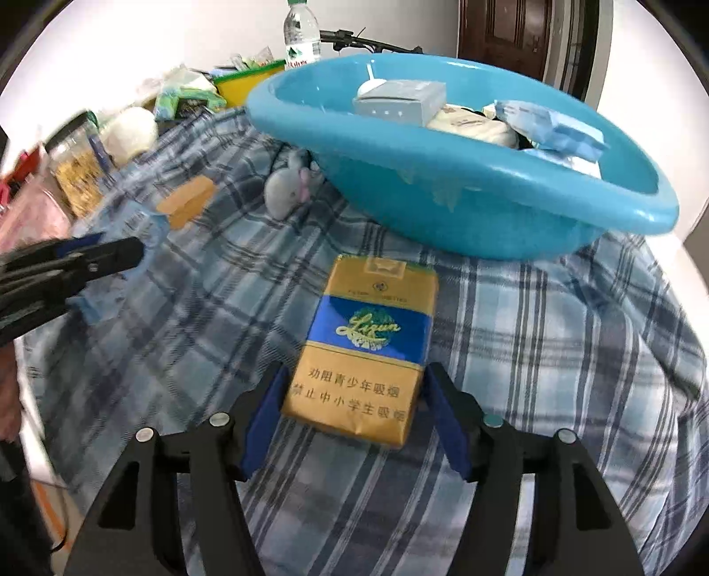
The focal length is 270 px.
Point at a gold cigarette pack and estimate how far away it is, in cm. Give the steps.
Position in the image: (355, 383)
Opposite edges: (308, 332), (425, 361)
Apparent span = √((425 − 308)² + (361 − 332)²) = 121 px
Real span ≈ 4.7 cm
Depth = focal length × real span ÷ apparent span = 270 × 4.7 ÷ 121 = 10.5 cm
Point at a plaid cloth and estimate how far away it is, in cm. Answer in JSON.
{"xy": [584, 340], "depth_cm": 10.9}
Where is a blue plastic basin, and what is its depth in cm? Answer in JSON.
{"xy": [451, 192], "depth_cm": 9.5}
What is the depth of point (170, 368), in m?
0.126
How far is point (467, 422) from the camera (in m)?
0.071
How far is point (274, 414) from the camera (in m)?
0.088
